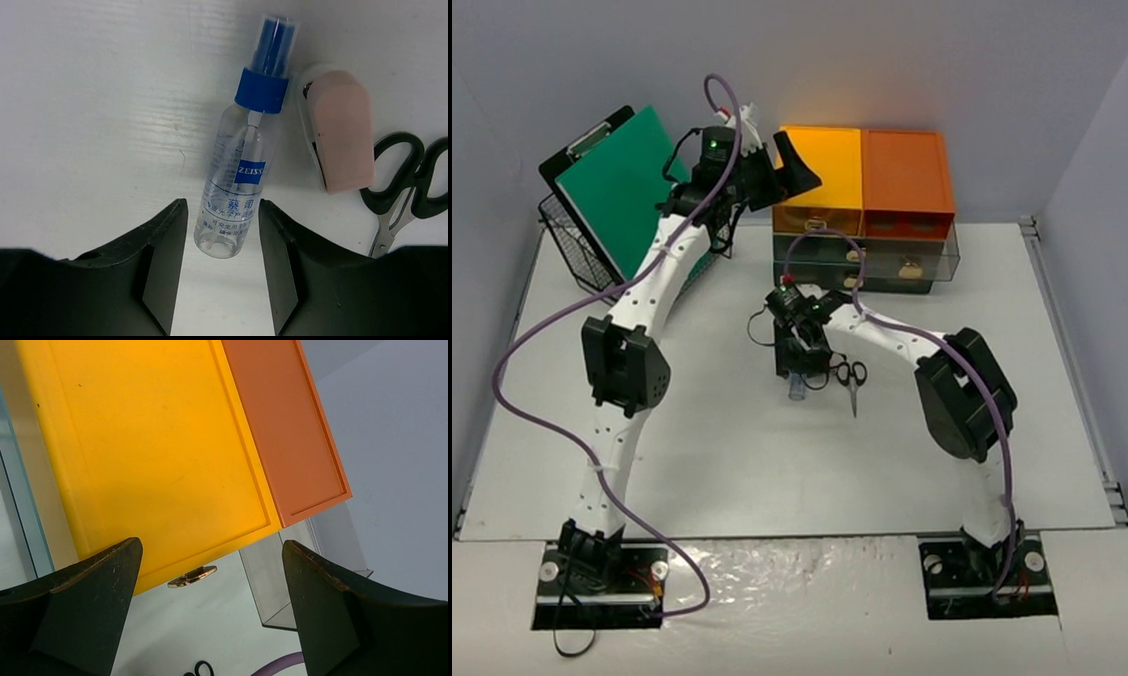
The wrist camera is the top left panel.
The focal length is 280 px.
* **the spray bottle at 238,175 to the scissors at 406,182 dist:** 0.10 m.
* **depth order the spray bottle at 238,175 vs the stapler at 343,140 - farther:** The spray bottle.
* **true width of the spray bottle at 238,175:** 0.03 m.
